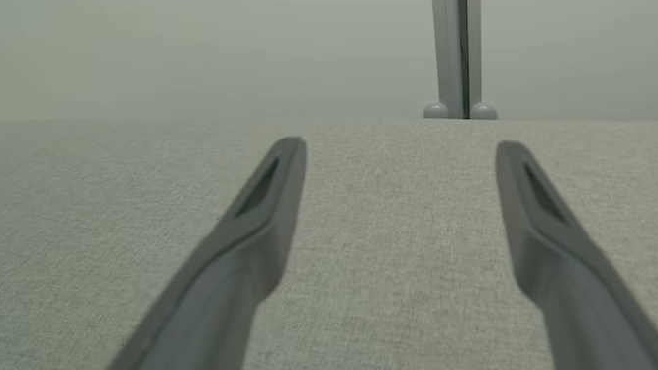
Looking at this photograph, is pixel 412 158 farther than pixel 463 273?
Yes

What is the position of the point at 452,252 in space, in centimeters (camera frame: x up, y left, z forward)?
(-3.7, -6.8, 26.6)

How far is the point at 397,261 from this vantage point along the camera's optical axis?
269mm

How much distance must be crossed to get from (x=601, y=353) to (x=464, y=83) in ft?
2.205

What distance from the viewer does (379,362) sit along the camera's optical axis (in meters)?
0.222

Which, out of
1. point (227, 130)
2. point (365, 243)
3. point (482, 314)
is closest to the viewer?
point (482, 314)

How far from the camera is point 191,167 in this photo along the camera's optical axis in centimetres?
40.8

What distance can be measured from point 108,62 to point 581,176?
822 millimetres

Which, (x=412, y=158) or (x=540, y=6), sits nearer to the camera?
(x=412, y=158)

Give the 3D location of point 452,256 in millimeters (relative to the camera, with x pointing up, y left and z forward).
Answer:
(-39, -67, 263)

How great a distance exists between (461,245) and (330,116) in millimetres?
533

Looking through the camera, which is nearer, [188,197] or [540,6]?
[188,197]

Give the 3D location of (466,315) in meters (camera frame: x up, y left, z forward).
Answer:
(-0.062, -0.065, 0.231)

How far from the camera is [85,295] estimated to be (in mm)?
297

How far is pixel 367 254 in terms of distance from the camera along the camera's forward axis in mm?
277

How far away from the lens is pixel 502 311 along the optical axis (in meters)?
0.228

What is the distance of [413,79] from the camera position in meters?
0.695

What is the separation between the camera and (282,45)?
738 mm

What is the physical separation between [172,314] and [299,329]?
181mm

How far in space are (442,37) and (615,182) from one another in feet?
1.346

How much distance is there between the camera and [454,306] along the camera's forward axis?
0.237m

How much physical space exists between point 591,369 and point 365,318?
18.7cm

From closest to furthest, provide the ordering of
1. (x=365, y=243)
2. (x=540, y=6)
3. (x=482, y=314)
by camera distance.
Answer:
(x=482, y=314), (x=365, y=243), (x=540, y=6)
